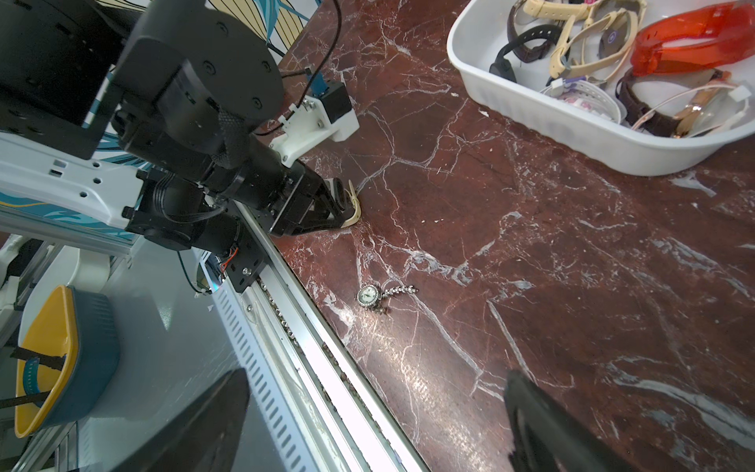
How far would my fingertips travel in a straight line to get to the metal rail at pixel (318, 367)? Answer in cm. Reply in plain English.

The straight-line distance between the gripper tips and the metal rail at pixel (318, 367) is 24.7 cm.

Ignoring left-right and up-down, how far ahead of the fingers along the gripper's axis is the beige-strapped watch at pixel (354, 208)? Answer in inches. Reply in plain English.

The forward distance from the fingertips along the gripper's axis to the beige-strapped watch at pixel (354, 208) is 10.1 in.

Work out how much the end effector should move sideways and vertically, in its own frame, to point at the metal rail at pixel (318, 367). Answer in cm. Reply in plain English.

The sideways and vertical offset from the gripper's axis to the metal rail at pixel (318, 367) is 6.3 cm left and 18.6 cm down.

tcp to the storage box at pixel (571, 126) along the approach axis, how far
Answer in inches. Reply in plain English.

The approach depth from the fingertips to the storage box at pixel (571, 126) is about 6.6 in.

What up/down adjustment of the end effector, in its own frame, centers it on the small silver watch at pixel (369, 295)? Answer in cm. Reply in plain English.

For the arm to point straight at the small silver watch at pixel (369, 295), its up/down shift in gripper coordinates is 10.5 cm down.

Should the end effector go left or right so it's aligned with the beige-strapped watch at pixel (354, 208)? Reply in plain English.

The side of the gripper that the beige-strapped watch at pixel (354, 208) is on is the left.

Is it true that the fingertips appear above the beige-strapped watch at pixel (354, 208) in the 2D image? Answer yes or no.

No.

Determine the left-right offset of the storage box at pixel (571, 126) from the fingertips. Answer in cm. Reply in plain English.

The off-center distance of the storage box at pixel (571, 126) from the gripper centerline is 16.2 cm right.

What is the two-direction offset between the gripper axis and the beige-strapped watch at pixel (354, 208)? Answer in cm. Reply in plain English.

To center the beige-strapped watch at pixel (354, 208) on the tool axis, the gripper moves 2.3 cm left and 3.9 cm down.

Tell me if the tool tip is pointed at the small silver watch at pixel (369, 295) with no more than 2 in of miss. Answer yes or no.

No

